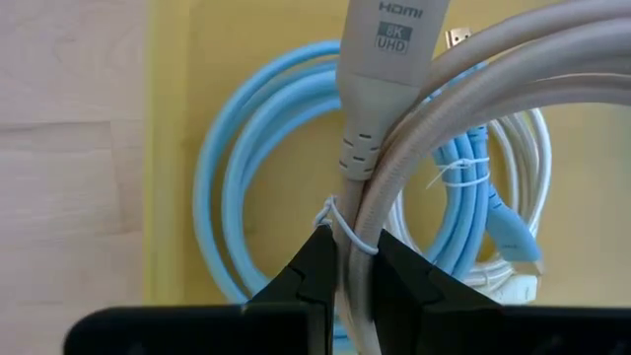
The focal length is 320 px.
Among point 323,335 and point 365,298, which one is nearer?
point 323,335

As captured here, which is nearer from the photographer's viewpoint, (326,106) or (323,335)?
(323,335)

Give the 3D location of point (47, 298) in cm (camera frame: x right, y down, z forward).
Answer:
(-10.1, 4.4, 11.8)

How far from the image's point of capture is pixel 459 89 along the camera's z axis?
84 millimetres

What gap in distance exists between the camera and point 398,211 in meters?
0.162

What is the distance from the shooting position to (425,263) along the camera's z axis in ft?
0.250

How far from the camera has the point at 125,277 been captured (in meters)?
0.127

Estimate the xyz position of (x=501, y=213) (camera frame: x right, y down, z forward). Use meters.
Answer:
(0.087, 0.015, 0.151)

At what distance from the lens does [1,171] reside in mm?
111

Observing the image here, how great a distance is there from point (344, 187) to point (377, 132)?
0.059 ft

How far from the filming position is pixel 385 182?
0.084 m

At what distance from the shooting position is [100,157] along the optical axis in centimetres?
12.1

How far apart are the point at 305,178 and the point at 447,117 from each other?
0.079m

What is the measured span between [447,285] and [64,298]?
0.136 meters

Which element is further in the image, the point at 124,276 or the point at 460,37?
the point at 460,37

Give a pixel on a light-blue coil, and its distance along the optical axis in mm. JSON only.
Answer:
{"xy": [232, 197], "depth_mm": 119}

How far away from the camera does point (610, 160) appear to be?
0.784ft

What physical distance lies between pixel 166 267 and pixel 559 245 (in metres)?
0.251
